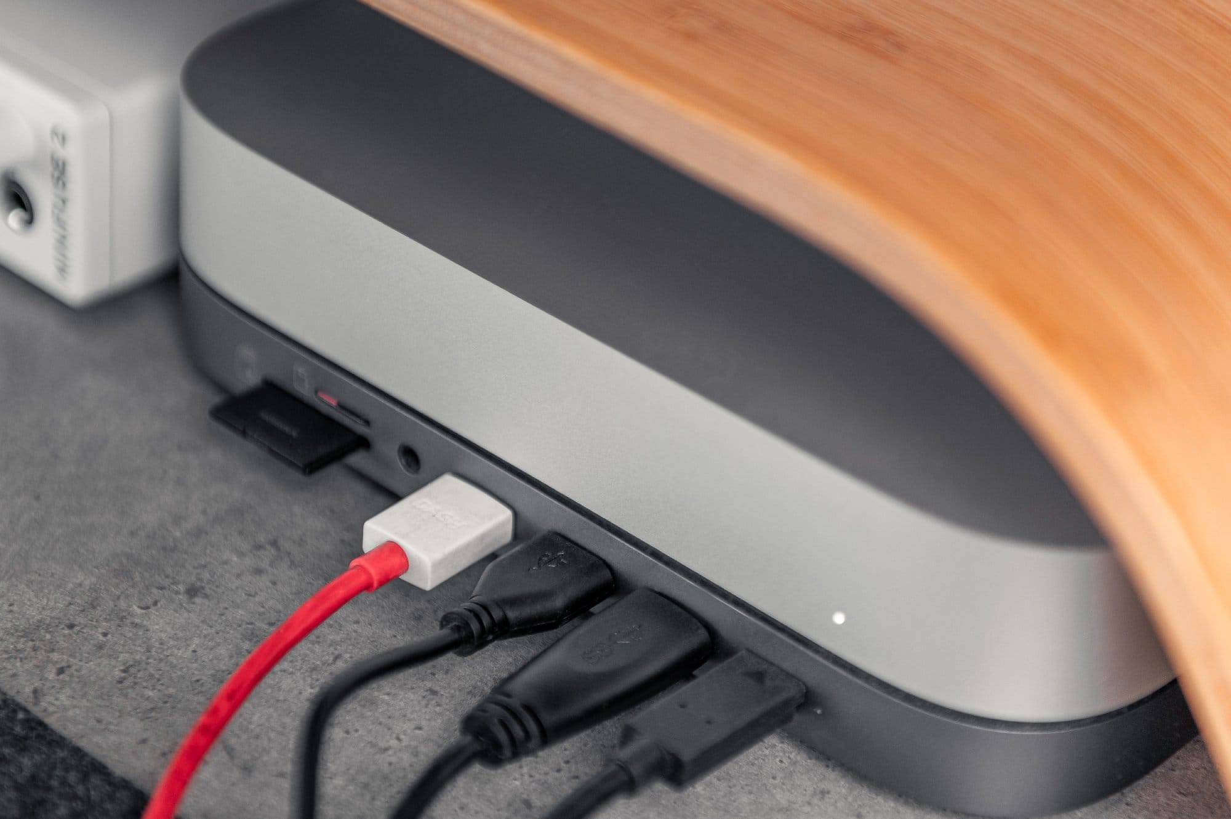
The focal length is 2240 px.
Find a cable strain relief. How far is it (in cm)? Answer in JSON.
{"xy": [503, 729], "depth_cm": 32.8}
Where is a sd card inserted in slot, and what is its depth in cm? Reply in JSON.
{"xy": [287, 427], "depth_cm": 39.7}
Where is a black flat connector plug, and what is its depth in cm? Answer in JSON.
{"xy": [589, 675], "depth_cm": 33.9}
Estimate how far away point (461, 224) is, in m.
0.366
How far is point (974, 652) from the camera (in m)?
0.320
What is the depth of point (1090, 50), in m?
0.324
